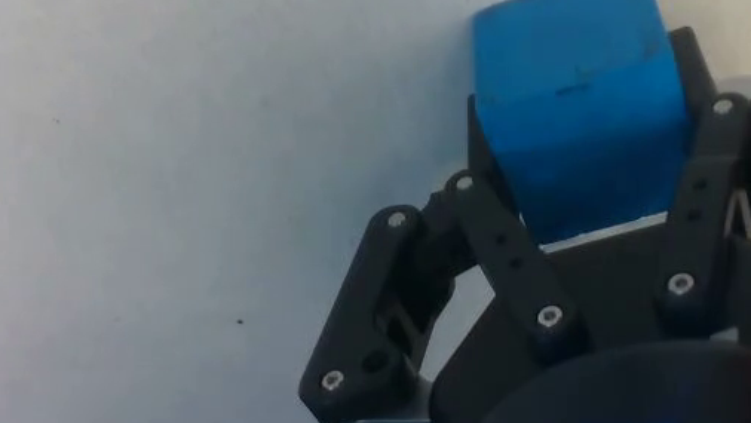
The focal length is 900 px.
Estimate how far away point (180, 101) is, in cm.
27.3
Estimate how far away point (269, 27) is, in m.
0.258
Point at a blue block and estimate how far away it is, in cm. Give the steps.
Location: (581, 97)
Edge pixels: (487, 137), (677, 74)
Apparent size = √((677 - 487)² + (137 - 74)²) = 200 px
True size ≈ 4.7 cm
Distance from the camera = focal length · true size / apparent size = 900 · 4.7 / 200 = 21.1 cm
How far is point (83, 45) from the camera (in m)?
0.259
